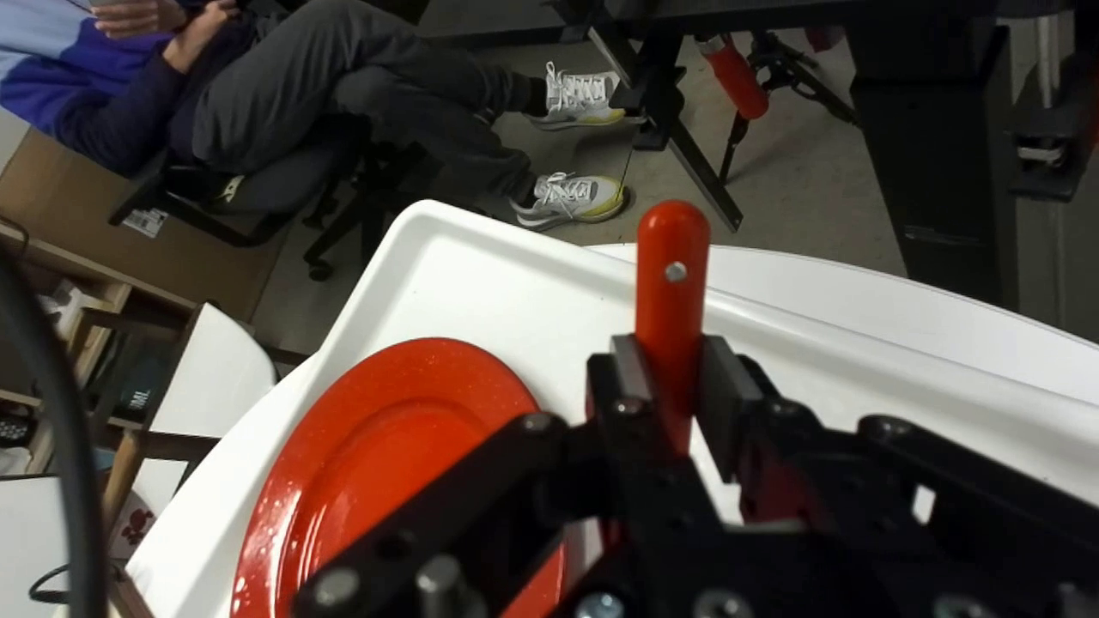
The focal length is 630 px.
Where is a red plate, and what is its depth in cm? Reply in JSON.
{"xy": [429, 396], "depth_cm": 39.2}
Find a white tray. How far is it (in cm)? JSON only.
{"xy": [470, 280], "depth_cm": 43.3}
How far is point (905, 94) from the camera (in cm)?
42.5
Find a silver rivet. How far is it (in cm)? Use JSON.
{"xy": [677, 271], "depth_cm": 14.8}
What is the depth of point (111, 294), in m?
1.51
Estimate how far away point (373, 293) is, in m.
0.46
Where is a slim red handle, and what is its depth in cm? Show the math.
Position in the image: (673, 233)
Edges: (636, 323), (700, 329)
Size in pixels = √((700 − 636)² + (329 − 323)²) = 64 px
Physical size ≈ 1.6 cm
Depth = focal length × physical size / size in pixels = 630 × 1.6 / 64 = 15.8 cm
